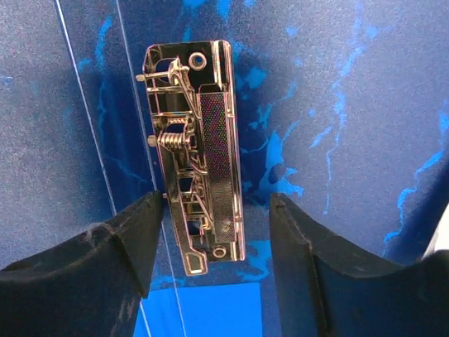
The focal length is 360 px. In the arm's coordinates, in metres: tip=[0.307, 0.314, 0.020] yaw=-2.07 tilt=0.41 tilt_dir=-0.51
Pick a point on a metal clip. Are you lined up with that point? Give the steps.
Metal clip: pixel (188, 69)
Where the gripper would land: (212, 200)
Offset right in the image ≈ -0.006 m
Offset up in the image ≈ 0.056 m
Image right, in the arm's axes = (cos(yaw), sin(yaw)) = (cos(-2.07), sin(-2.07)) = (-0.479, -0.878)
Image up, in the arm's axes = (-sin(yaw), cos(yaw)) = (0.878, -0.479)
Move = offset right * image right + offset up * image up = -0.006 * (-0.479, -0.878) + 0.056 * (0.878, -0.479) = (0.052, -0.022) m
Goal = tip + move = (0.307, 0.314) + (0.052, -0.022) = (0.359, 0.292) m
Distance to move = sqrt(0.052^2 + (-0.022)^2) = 0.056 m
Lined up (within 0.02 m)? 0.056 >= 0.02, so no
